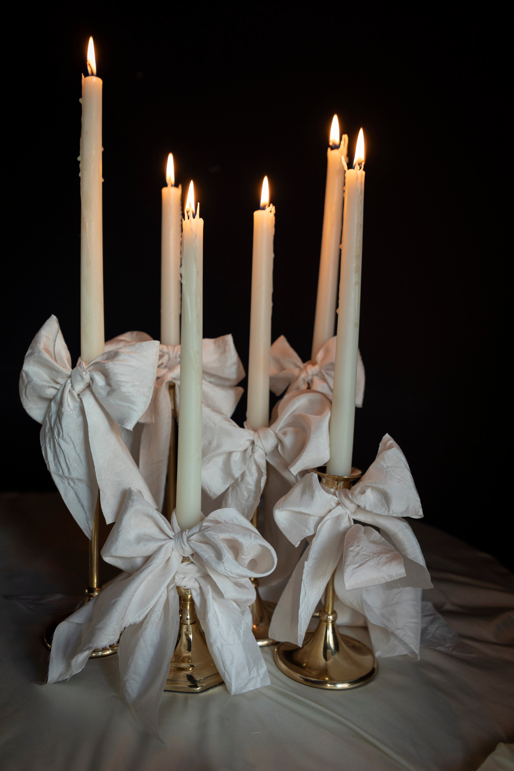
The camera sees the tall candle at [190, 370] at a depth of 73cm.
From the viewpoint of this photo, the cream silk bow at [159, 603] is 73cm away.
Measured in 3D, the distance from the cream silk bow at [159, 603] to the tall candle at [190, 370] is 19cm.
Measured from the camera, the point at [206, 554] is 72cm away.
